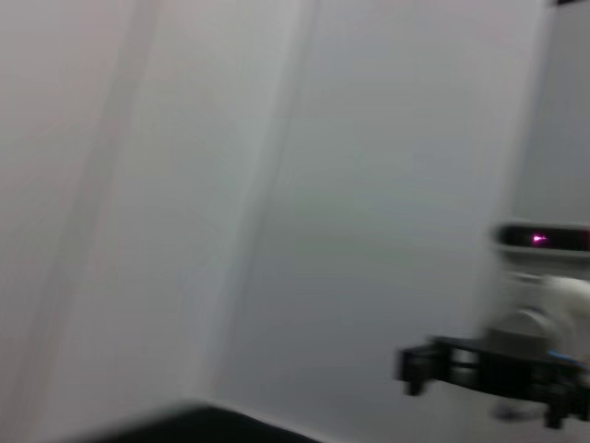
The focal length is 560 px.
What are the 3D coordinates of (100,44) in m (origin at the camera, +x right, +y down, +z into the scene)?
(-0.195, -0.185, 0.586)

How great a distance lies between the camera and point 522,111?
2.803 feet

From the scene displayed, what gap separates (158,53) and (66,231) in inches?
9.41

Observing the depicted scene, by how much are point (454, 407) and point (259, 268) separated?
36.2cm

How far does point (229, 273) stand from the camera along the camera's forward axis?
0.904 metres

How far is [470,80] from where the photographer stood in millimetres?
875

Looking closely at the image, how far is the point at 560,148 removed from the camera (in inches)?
51.97

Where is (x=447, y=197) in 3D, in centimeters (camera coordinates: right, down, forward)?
(24.2, -4.1, 85.9)

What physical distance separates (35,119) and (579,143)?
1188 mm

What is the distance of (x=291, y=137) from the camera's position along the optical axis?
94.7 centimetres

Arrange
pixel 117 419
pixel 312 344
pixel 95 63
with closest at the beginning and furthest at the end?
pixel 95 63, pixel 117 419, pixel 312 344

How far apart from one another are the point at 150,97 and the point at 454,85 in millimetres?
477

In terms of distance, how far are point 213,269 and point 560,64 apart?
103.1 centimetres

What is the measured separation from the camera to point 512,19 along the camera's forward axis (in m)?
0.871

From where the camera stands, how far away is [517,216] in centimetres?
134.0

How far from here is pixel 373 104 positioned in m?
0.914

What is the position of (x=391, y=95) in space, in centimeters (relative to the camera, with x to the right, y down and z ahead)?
(16.5, -20.7, 90.9)

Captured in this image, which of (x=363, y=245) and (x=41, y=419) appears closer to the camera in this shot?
(x=41, y=419)

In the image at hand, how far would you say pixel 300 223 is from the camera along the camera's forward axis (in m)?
0.919

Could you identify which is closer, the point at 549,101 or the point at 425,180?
the point at 425,180

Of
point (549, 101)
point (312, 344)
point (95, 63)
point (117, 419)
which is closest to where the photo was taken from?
point (95, 63)

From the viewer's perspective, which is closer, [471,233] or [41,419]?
[41,419]

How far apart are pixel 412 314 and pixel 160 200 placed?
408 millimetres
